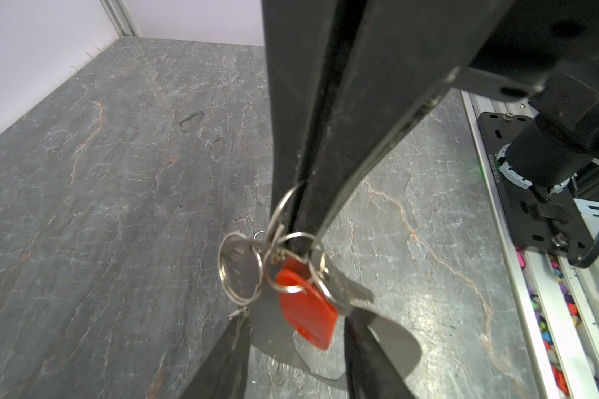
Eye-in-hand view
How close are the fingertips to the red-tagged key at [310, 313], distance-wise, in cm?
I'd put it at 2.2 cm.
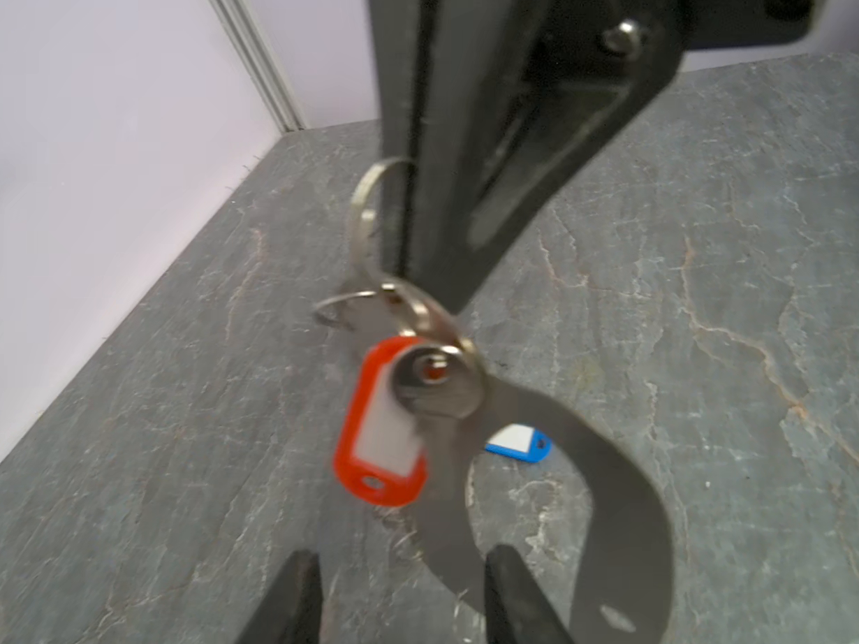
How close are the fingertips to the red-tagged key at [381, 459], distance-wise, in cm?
I'd put it at 2.3 cm.
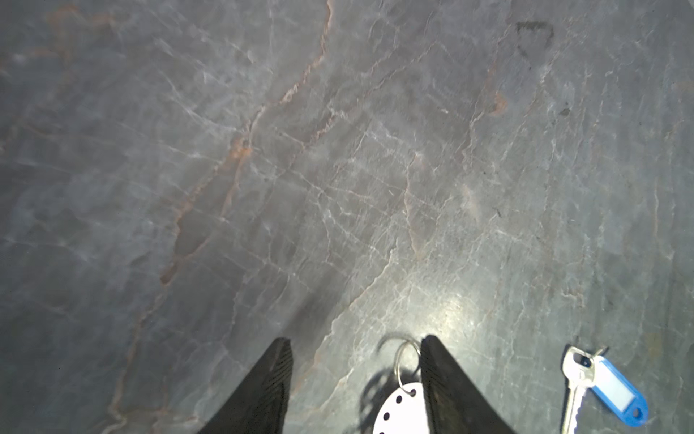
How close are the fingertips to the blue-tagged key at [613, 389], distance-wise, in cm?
I'd put it at 20.2 cm.
